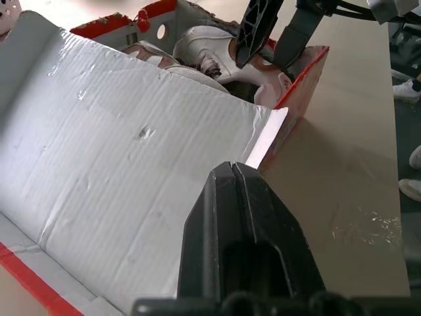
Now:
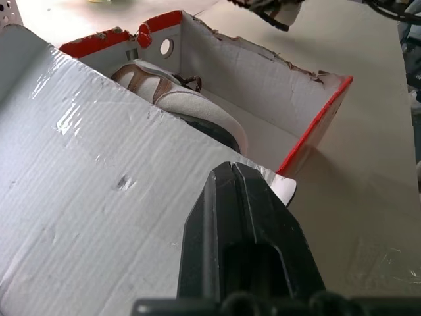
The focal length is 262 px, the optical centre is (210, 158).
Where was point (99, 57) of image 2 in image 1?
[103, 40]
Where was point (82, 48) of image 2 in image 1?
[88, 32]
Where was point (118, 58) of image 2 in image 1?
[121, 41]
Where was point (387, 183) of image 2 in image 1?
[368, 155]
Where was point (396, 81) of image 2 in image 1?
[382, 65]
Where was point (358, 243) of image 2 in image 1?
[340, 206]
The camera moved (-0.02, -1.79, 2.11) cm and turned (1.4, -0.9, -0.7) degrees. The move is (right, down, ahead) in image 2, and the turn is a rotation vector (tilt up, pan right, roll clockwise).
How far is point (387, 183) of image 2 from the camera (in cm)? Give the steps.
In image 1: (368, 155)
Lens distortion: small
Without the rotation = (368, 155) rotated by (-1.4, 0.9, 0.7) degrees = (374, 163)
Disparity in y = 163 - 183 = -20 px
Pixels from centre = 163 - 158 = 5 px
Depth = (focal length × move down - pixels from centre × move ahead) / disparity = (262 × (-1.79) - 5 × 2.11) / (-20) = (-468.98 - 10.55) / (-20) = -479.53 / (-20) = 24.0 cm
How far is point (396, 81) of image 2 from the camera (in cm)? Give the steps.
In image 1: (382, 65)
Lens distortion: small
Without the rotation = (382, 65) rotated by (-1.4, 0.9, 0.7) degrees = (388, 73)
Disparity in x = 388 - 396 = -8 px, too small to triangulate
Depth by eye ≈ 38.2 cm
